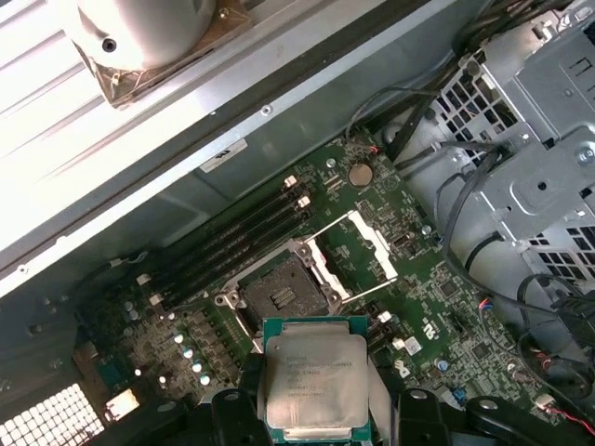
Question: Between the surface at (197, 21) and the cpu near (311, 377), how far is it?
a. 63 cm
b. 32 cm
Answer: b.

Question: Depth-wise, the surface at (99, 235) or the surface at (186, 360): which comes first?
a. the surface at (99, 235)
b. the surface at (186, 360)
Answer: a.

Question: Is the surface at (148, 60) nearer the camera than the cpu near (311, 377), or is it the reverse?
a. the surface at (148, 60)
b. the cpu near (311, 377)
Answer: b.

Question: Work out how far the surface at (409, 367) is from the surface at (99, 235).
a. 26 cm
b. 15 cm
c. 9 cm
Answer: a.

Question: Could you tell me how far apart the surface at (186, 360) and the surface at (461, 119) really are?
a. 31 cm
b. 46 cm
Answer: a.

